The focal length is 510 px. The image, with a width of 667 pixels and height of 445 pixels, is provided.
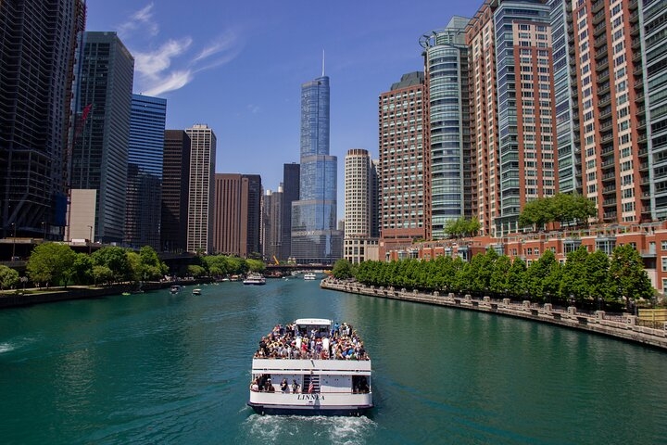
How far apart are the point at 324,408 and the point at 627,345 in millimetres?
49253

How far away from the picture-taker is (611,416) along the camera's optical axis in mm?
41531

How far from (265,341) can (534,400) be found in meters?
25.3

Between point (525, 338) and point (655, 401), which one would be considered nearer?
point (655, 401)

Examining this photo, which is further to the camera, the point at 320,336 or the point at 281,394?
the point at 320,336

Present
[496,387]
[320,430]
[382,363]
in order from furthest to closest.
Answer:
[382,363]
[496,387]
[320,430]

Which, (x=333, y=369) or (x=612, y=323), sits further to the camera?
(x=612, y=323)

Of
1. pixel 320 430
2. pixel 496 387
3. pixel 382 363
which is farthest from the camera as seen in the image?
pixel 382 363

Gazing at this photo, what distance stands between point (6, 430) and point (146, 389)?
41.3 feet

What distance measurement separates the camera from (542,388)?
4941cm

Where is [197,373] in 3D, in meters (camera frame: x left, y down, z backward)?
(14.81, 16.43, -56.12)

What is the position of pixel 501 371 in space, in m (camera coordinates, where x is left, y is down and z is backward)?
(-18.51, 16.37, -56.62)

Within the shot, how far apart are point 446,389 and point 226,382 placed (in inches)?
858

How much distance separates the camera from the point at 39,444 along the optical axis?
1425 inches

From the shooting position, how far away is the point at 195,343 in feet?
246

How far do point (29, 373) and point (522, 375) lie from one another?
173ft

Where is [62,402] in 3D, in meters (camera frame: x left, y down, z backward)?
(23.81, 15.83, -45.19)

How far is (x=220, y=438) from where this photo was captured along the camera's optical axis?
37500 millimetres

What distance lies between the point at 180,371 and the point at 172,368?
5.90 feet

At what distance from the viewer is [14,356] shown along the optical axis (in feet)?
205

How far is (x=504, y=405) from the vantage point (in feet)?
146

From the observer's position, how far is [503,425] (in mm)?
39562

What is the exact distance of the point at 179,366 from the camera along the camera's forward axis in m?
59.2
